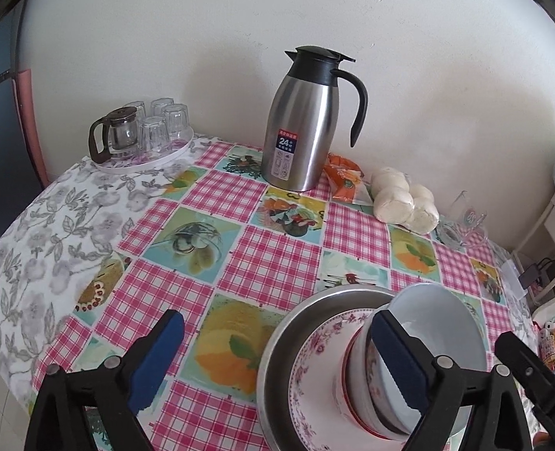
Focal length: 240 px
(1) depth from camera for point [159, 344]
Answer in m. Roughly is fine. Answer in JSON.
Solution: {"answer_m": 0.08}
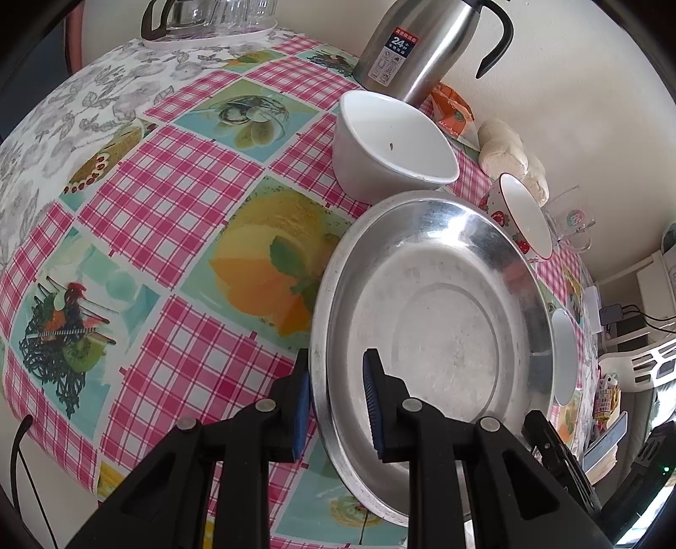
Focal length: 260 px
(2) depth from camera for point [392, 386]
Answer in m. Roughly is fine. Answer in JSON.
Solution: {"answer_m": 0.09}
